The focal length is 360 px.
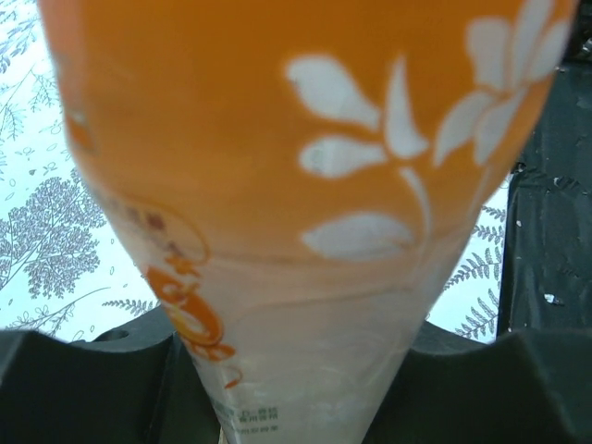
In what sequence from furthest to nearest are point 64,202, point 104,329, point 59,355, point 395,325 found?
point 64,202
point 104,329
point 395,325
point 59,355

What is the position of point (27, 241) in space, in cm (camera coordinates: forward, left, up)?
(24.6, 18.0, -1.1)

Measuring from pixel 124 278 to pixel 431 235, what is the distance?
0.732 feet

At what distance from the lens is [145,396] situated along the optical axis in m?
0.06

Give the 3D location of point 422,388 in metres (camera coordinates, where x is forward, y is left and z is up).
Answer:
(0.058, -0.021, -0.026)

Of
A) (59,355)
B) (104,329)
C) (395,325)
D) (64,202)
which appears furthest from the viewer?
(64,202)

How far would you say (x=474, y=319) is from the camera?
8.53 inches

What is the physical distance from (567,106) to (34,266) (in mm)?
419

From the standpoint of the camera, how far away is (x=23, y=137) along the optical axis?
0.946 ft

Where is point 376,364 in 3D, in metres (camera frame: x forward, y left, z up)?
(0.065, -0.016, -0.025)

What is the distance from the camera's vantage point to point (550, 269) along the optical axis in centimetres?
23.3

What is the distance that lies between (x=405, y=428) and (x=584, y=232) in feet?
0.83

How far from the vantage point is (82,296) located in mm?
228

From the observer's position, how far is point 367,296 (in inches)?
2.15

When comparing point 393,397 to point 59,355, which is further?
point 393,397

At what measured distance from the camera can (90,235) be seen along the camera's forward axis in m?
0.25

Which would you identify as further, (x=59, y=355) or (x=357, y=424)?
(x=357, y=424)

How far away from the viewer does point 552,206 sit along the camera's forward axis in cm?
25.3

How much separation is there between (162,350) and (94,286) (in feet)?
0.64

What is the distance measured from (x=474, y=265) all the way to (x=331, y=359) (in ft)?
0.67

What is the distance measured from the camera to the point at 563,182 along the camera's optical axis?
0.857ft

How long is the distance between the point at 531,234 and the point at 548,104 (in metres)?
0.13

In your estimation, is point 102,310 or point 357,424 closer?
point 357,424
